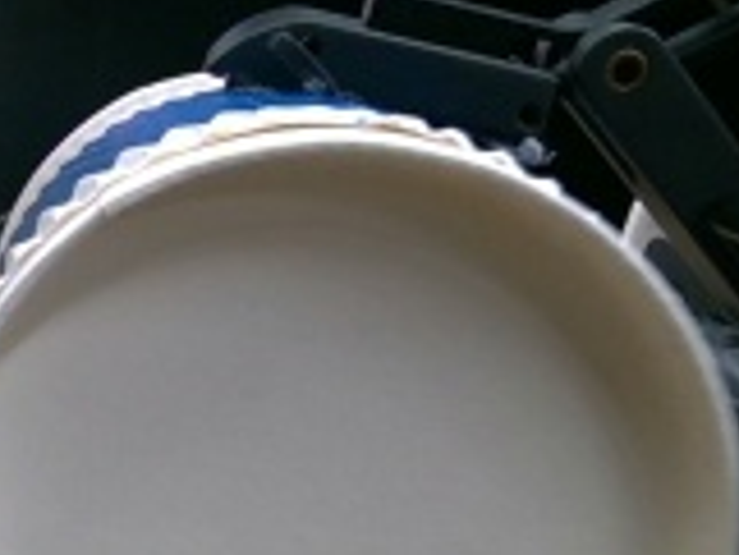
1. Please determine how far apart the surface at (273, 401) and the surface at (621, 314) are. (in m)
0.028 metres
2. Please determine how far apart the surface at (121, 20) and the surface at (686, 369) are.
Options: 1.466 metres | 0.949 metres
1.466 metres
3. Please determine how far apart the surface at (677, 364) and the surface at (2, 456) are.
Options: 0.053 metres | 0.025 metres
0.053 metres
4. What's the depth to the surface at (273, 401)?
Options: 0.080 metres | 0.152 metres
0.080 metres
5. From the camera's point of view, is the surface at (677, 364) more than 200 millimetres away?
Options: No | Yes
No
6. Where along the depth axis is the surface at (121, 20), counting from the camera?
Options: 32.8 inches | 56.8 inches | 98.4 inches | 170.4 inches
56.8 inches
